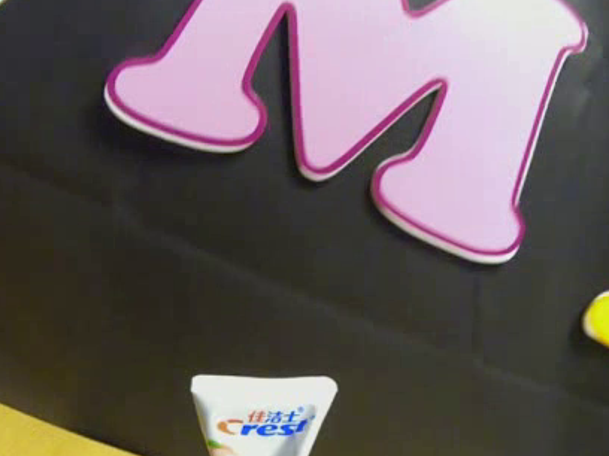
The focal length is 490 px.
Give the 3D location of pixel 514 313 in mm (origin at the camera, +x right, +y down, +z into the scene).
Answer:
(191, 84, 398)

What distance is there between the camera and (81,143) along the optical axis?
0.360 metres

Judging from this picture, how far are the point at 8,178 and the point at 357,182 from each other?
30.1cm

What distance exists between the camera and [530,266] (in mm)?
405

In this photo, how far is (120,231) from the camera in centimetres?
37.9

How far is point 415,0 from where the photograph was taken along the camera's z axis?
0.378 meters

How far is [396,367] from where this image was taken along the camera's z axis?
39.4cm

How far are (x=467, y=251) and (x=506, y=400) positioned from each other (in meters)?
0.167

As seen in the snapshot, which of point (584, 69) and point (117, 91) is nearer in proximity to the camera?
point (117, 91)

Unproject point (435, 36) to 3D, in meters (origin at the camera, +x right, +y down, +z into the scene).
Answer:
(0.118, -0.195, 0.385)

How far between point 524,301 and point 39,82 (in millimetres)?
479

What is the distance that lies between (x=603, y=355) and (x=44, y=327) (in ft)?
1.878

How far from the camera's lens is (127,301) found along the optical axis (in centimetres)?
39.2

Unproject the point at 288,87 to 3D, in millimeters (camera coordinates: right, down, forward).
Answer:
(-11, -130, 372)

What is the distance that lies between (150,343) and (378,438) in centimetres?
22.7

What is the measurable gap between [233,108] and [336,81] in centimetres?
8.8

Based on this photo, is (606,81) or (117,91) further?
(606,81)

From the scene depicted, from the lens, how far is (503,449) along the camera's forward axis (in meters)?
0.391

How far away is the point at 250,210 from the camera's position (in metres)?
0.387

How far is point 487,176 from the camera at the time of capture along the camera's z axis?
0.400 m
